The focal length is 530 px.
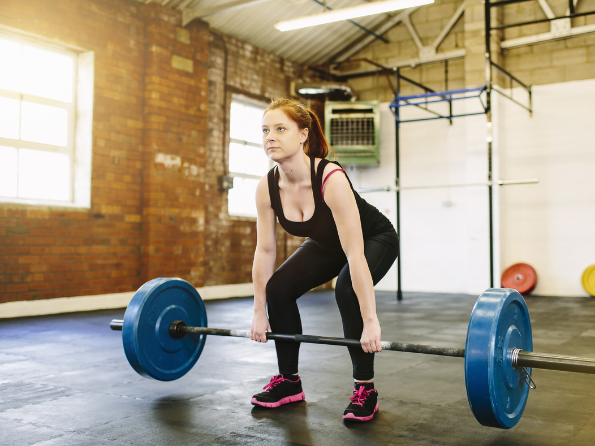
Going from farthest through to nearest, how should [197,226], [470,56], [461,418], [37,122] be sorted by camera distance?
1. [470,56]
2. [197,226]
3. [37,122]
4. [461,418]

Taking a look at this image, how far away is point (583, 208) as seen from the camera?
6.99 m

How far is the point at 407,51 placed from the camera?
8282 mm

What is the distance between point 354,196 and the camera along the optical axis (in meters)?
1.80

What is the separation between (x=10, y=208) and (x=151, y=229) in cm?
144

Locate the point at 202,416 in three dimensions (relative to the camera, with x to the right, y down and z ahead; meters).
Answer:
(-0.34, 0.69, 1.88)

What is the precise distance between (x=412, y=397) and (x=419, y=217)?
613 cm

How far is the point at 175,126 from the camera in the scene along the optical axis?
6.01m

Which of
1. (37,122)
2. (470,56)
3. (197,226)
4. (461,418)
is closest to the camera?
(461,418)

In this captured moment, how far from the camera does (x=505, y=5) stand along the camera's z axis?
757cm

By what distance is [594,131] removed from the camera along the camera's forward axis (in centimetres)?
696

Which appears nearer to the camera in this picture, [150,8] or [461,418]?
[461,418]

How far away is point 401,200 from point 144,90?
423 centimetres

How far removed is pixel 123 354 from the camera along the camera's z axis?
3.02 meters

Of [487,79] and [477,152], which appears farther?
[477,152]

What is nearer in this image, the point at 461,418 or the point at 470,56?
the point at 461,418

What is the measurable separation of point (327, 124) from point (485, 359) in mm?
6450

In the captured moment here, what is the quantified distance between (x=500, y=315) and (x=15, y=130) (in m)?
4.71

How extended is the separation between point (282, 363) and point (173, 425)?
0.47m

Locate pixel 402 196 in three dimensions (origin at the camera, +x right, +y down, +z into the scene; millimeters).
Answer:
(1640, -406, 8239)

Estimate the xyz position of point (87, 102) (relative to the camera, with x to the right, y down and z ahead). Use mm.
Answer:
(-2106, -1213, 5279)

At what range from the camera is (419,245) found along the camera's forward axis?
8.03m

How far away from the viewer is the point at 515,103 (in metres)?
7.27
